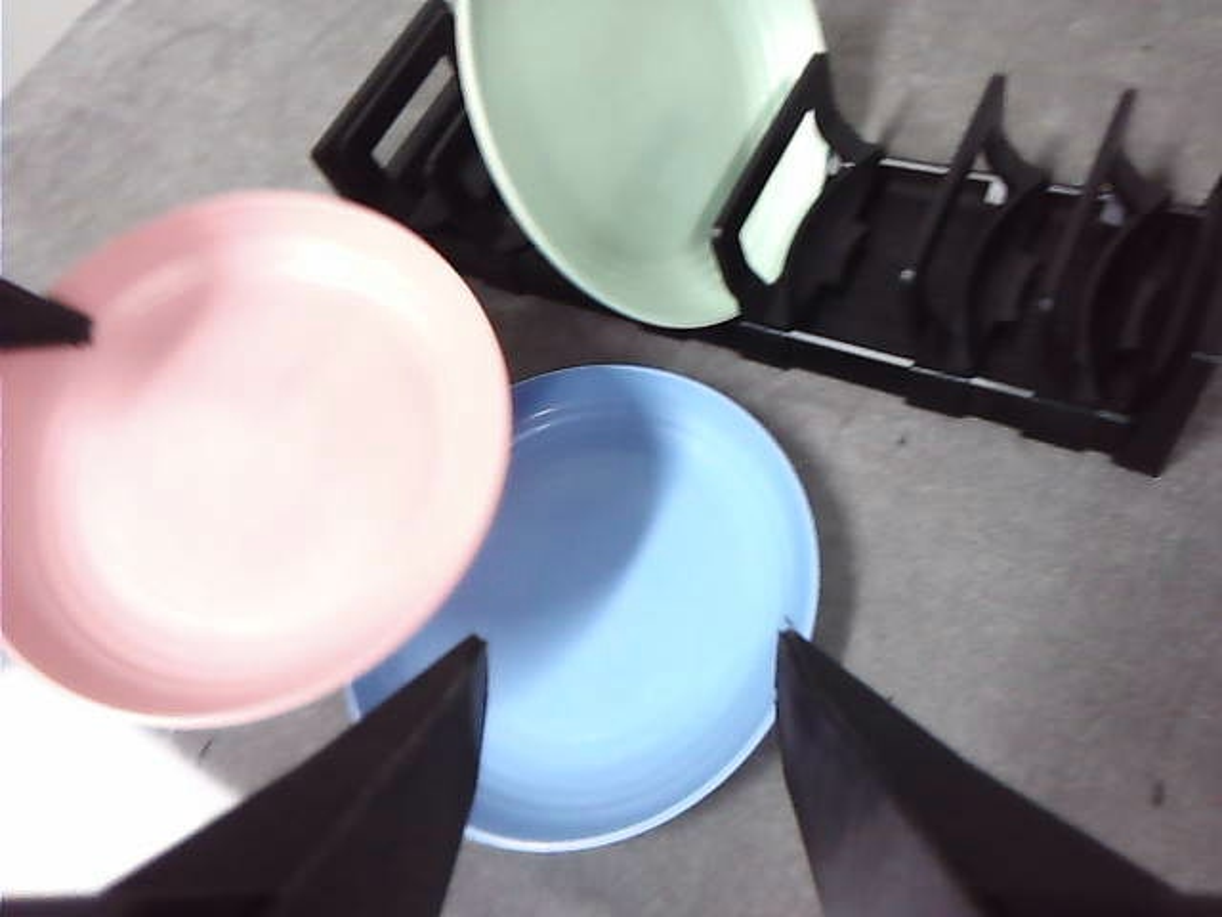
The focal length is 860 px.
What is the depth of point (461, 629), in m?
0.37
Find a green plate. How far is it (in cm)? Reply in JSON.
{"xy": [623, 146], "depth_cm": 36.7}
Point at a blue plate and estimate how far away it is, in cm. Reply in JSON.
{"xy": [631, 591], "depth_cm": 35.6}
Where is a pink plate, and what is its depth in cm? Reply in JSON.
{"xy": [249, 447], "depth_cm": 32.2}
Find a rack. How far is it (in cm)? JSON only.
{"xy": [993, 325], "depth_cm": 35.5}
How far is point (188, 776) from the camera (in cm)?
37.9
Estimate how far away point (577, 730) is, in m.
0.34
